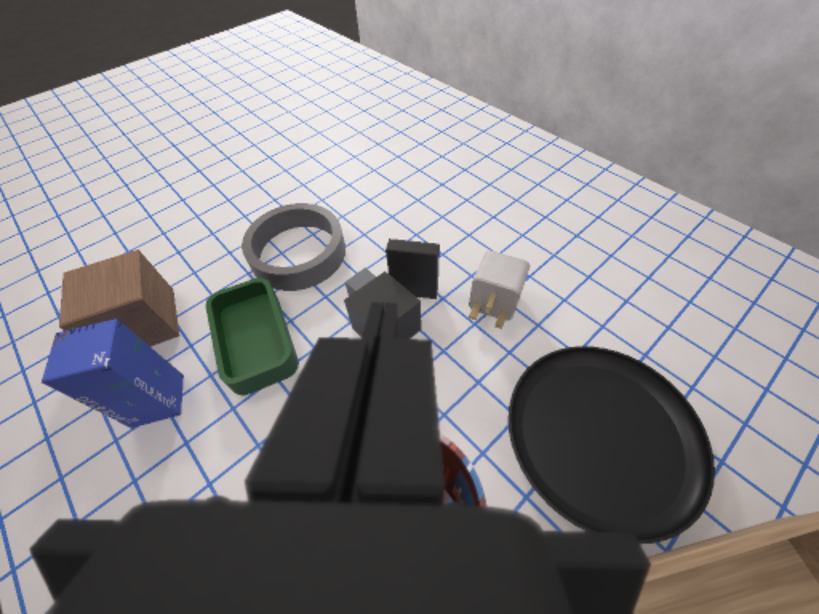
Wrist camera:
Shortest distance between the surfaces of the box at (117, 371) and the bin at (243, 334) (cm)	3.3
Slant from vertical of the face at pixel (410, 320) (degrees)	1
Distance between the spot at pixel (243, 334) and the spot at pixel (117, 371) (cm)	10.2
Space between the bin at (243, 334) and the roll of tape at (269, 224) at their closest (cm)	0.6
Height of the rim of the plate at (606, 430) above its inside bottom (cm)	1.0
